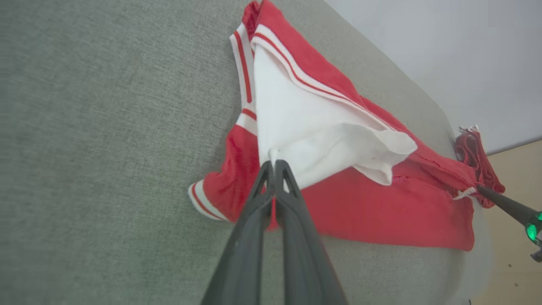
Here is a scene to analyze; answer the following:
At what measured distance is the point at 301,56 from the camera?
6.84 inches

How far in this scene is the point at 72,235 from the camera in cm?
9.6

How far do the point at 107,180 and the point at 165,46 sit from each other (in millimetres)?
95

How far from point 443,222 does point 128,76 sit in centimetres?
39.9

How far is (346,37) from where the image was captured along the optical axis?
32.0 cm

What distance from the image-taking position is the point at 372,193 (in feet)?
0.708

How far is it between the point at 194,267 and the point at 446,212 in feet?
1.143

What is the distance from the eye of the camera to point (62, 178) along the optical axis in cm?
9.7

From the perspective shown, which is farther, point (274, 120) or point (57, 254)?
point (274, 120)

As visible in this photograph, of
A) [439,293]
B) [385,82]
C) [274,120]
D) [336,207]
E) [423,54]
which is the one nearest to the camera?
[274,120]

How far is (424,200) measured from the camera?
0.874ft

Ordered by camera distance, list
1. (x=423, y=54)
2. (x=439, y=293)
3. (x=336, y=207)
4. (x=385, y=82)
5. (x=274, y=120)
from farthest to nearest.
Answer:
(x=423, y=54)
(x=385, y=82)
(x=439, y=293)
(x=336, y=207)
(x=274, y=120)

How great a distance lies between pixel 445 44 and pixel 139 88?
821 millimetres

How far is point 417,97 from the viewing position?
438 millimetres

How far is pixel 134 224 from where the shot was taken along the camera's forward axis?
109mm

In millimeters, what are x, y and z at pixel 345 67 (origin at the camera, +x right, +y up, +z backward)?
(98, 124, -271)

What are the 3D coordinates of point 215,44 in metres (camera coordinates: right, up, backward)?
(-0.044, 0.091, -0.160)

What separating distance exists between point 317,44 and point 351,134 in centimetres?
15.7

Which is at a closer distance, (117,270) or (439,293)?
(117,270)

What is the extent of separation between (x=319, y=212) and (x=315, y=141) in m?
0.066

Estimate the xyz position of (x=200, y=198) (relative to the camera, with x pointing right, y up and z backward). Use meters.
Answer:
(-0.041, -0.022, -0.117)

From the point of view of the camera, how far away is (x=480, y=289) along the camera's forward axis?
1.147 ft

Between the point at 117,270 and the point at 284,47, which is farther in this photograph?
the point at 284,47
